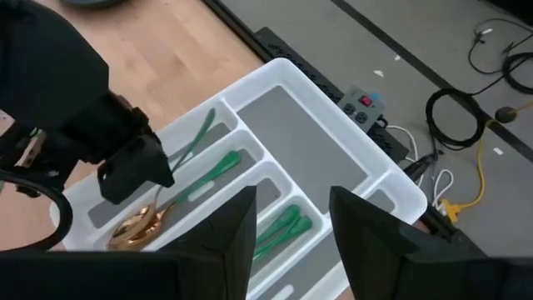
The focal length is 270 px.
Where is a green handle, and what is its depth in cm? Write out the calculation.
Pixel: (230, 161)
Edges: (180, 202), (239, 153)
Span in pixels = sqrt((239 - 180)^2 + (202 - 153)^2) = 77 px
Real span: about 10.8 cm
Distance = focal length * real span / span in pixels = 270 * 10.8 / 77 = 37.9 cm
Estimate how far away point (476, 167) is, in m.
1.331
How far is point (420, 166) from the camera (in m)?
0.375
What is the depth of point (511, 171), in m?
1.330
